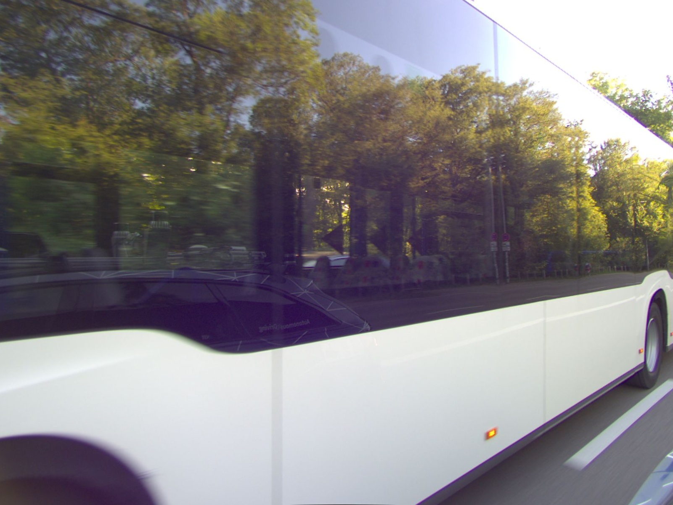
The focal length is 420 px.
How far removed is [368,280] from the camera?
408cm

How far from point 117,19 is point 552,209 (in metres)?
9.10

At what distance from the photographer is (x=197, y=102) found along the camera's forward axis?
1.17 meters

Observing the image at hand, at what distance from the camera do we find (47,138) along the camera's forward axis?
3057 millimetres

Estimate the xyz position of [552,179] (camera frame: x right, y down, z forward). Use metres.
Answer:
(3.61, -1.18, 6.89)

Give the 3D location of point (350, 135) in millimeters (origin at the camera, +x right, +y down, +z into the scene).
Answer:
(58, -459, 1696)

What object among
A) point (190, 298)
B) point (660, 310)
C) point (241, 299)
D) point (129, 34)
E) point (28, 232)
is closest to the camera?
point (129, 34)

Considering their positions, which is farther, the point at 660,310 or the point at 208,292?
the point at 660,310

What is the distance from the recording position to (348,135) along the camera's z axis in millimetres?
1589

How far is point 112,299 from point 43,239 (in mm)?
855

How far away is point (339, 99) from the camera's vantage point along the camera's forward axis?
1.55m

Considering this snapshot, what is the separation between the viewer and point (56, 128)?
119 inches

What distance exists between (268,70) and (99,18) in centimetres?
48

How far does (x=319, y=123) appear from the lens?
1.51 m

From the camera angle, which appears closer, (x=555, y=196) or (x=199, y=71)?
(x=199, y=71)

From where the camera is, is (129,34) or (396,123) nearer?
(129,34)

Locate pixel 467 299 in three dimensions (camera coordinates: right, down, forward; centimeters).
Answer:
(193, 67, 614)

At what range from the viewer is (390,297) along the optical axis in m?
4.71

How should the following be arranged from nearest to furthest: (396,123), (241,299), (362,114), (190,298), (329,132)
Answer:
(329,132) → (362,114) → (396,123) → (190,298) → (241,299)

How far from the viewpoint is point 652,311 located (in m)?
4.59

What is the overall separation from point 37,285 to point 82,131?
131cm

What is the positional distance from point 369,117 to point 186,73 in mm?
744

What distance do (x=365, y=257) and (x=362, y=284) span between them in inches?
10.2
